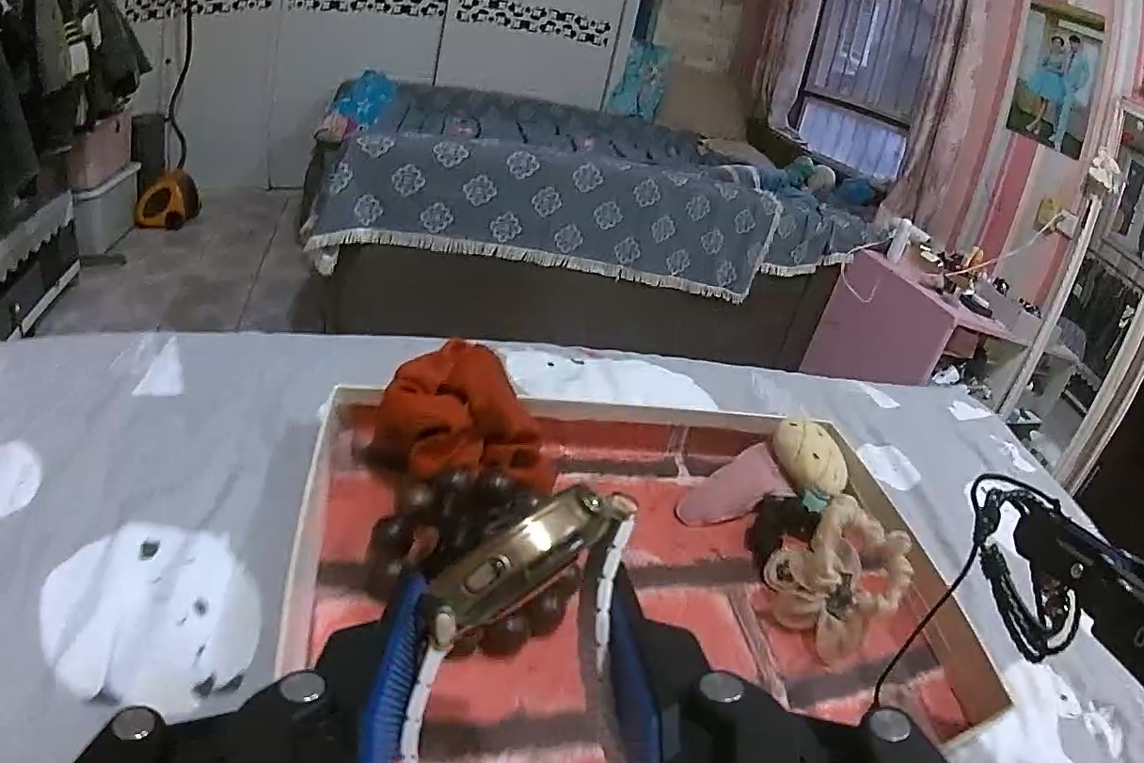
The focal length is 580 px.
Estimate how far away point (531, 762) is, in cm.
19.3
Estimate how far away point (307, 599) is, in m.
0.224
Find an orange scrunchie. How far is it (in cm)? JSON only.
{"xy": [452, 409], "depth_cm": 27.0}
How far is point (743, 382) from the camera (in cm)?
45.9
